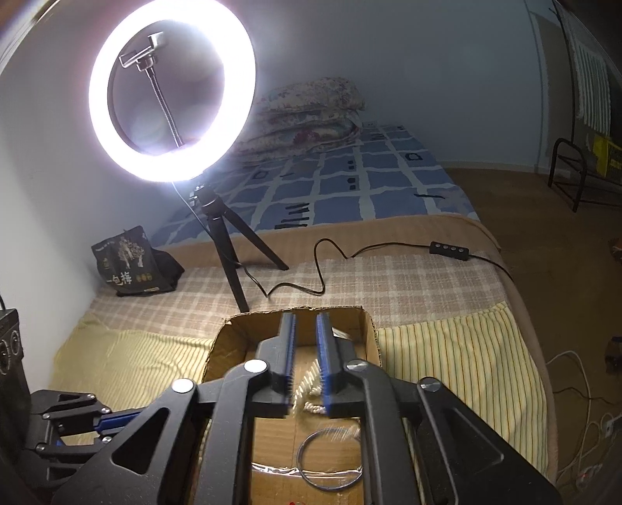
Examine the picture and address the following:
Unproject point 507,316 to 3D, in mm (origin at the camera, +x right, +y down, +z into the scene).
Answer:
(261, 75, 222)

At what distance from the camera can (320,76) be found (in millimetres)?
1091

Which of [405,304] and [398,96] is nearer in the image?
[405,304]

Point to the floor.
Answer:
(563,272)

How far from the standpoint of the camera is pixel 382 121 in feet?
4.015

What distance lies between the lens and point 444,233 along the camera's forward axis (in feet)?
1.269

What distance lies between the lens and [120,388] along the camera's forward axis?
10.72 inches

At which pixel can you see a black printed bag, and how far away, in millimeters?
(132, 264), 421 millimeters

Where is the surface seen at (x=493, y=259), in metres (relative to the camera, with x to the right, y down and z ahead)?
(0.312, 0.002, 0.309)

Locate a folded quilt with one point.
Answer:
[311, 113]

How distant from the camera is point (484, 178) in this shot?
1.131 metres

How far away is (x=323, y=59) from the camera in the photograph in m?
1.013

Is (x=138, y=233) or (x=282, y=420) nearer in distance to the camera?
(x=282, y=420)

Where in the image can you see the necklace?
[307, 383]

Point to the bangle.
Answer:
[330, 458]

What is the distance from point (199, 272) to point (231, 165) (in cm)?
74.2

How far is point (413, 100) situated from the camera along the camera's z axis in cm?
109.1

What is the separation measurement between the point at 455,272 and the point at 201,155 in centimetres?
38.9

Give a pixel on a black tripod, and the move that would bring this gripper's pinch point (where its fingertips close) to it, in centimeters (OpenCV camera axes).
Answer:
[229, 249], offset (-11.3, -5.0, 21.0)

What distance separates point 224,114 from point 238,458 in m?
0.278

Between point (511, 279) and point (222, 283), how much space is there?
510 millimetres

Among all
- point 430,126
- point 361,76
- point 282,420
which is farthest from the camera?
point 430,126

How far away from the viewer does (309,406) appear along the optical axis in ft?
0.710
